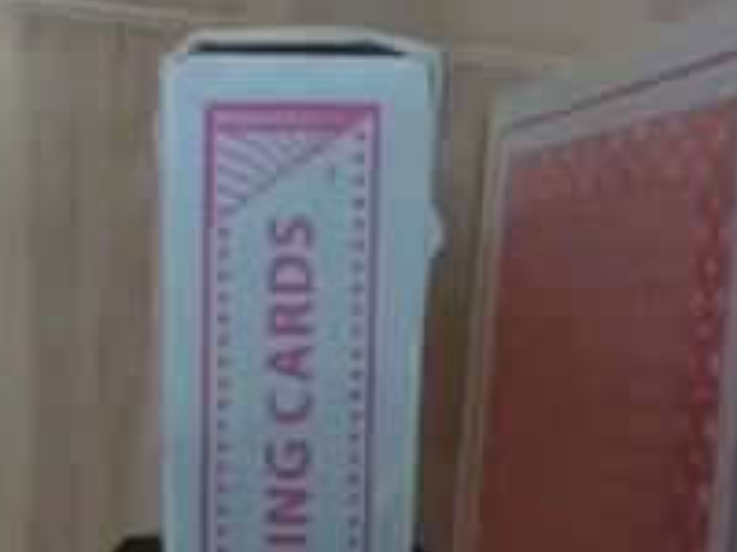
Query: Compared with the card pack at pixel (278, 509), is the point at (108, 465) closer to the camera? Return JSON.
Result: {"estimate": false}
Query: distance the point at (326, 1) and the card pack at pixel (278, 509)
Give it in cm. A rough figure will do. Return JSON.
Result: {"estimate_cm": 10}
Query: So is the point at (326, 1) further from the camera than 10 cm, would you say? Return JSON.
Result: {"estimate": true}
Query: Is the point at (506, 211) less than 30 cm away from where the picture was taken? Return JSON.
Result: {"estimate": true}
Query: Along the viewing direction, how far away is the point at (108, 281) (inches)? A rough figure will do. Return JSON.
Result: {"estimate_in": 6}
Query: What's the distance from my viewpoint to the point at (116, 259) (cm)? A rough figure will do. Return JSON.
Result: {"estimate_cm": 16}
